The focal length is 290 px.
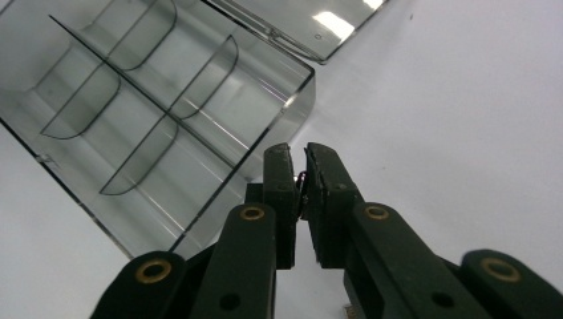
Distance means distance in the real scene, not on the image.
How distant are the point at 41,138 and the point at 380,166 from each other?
20.3 centimetres

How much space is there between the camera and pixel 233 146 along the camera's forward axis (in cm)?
18.0

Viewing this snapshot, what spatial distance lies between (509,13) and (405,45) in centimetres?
6.2

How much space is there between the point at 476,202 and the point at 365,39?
0.115 metres

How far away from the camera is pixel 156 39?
0.203 metres

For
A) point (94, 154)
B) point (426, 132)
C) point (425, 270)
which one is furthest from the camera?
point (94, 154)

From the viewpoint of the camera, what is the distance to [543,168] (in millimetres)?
152

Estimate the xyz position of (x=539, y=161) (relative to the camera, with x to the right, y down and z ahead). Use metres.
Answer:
(0.138, 0.001, 0.153)

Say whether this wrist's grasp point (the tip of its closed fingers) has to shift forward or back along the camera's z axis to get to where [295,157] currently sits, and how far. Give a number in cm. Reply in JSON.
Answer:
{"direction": "forward", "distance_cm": 6.2}

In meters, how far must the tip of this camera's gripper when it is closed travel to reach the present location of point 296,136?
0.068

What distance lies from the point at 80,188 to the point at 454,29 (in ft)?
0.851

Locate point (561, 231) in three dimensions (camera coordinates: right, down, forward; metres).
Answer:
(0.141, 0.037, 0.145)

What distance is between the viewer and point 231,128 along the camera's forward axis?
0.599 feet

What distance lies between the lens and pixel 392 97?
0.173 meters

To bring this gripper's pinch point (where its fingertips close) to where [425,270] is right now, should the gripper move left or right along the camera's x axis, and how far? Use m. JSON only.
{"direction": "right", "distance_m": 0.017}

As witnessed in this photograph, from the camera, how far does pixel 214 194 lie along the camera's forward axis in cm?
13.0

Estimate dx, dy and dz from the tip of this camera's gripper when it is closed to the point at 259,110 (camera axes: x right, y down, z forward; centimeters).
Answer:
(-2.2, -3.7, 7.0)

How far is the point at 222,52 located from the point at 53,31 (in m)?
0.128

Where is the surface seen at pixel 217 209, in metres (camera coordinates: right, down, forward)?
(-0.037, 0.029, 0.169)

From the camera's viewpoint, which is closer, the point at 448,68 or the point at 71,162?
the point at 448,68

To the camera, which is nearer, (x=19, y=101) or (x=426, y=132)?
(x=426, y=132)

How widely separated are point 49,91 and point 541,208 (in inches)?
12.54

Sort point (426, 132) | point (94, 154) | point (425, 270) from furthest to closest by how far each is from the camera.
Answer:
point (94, 154) → point (426, 132) → point (425, 270)

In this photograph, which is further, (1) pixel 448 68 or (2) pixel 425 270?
(1) pixel 448 68

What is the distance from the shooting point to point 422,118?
0.167 meters

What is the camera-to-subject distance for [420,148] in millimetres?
164

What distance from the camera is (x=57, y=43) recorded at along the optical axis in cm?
20.6
